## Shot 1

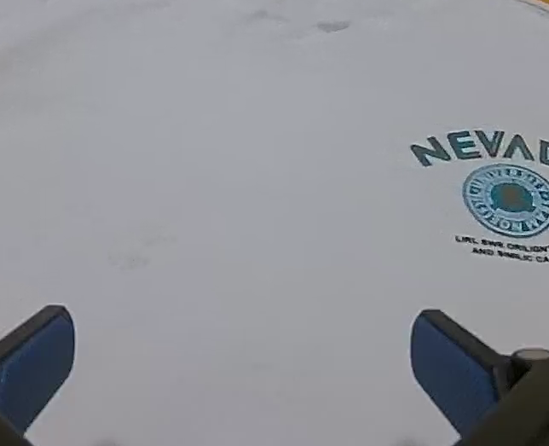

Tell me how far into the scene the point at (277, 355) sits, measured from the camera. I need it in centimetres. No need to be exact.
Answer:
~21 centimeters
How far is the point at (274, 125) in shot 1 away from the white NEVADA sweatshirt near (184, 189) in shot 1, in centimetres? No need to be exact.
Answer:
~6 centimeters
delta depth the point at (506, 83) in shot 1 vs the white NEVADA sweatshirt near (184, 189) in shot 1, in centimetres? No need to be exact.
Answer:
~6 centimeters
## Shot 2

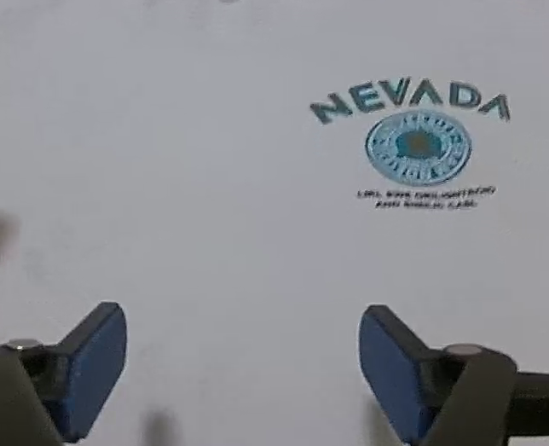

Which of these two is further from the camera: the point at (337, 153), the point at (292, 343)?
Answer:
the point at (337, 153)
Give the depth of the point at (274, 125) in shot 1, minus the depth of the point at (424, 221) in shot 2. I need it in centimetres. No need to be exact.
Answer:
6 centimeters
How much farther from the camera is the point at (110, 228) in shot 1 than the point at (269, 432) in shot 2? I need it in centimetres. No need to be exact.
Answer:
7 centimeters
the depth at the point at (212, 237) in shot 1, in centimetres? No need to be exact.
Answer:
~25 centimeters
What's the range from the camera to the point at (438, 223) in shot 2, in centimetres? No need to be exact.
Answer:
~23 centimeters
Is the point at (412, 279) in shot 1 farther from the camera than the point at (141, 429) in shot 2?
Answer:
yes
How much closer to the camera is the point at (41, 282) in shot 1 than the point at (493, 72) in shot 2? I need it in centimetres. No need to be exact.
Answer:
7 centimeters
